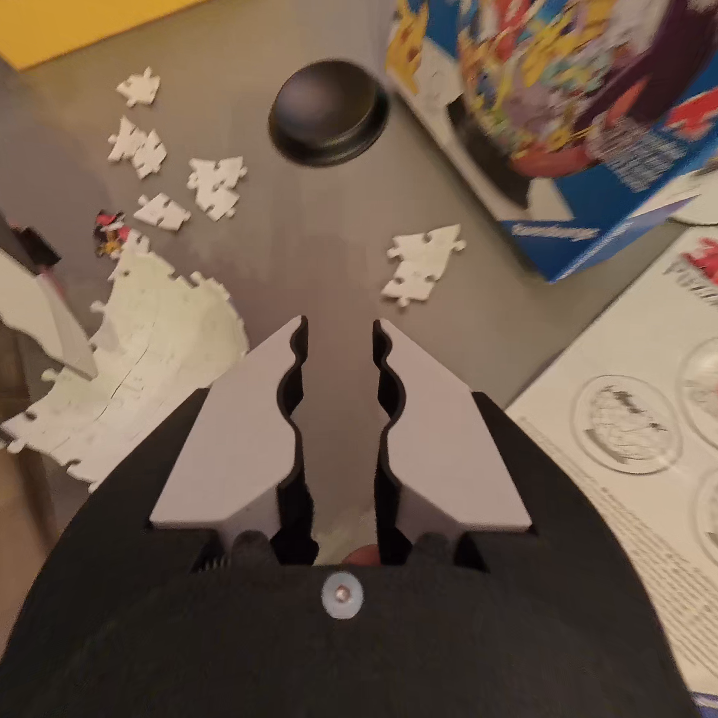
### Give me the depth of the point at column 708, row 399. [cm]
18.9

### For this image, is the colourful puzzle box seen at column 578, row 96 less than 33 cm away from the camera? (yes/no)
Yes

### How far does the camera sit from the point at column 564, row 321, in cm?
20.6

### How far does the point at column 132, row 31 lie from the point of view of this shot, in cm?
30.2

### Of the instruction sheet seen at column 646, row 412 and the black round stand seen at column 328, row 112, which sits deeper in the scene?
black round stand

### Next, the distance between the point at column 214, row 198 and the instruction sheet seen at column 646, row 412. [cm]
29.9

